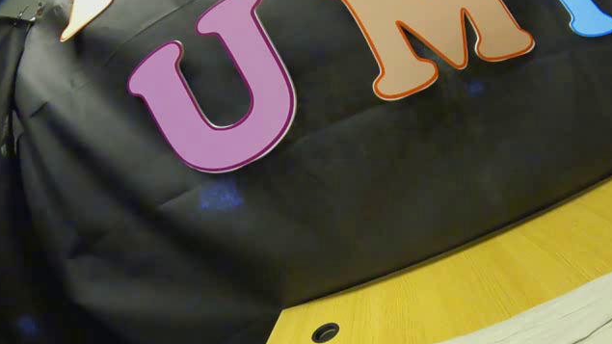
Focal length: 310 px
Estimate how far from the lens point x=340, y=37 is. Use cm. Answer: About 45.6 centimeters.
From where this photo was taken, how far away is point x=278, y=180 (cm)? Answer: About 52.2 centimeters.
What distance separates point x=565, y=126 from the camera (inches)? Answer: About 16.8 inches.
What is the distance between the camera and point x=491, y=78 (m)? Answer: About 0.440 meters.
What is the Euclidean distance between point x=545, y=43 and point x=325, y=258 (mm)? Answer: About 639 millimeters.
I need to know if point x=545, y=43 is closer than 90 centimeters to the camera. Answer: Yep.
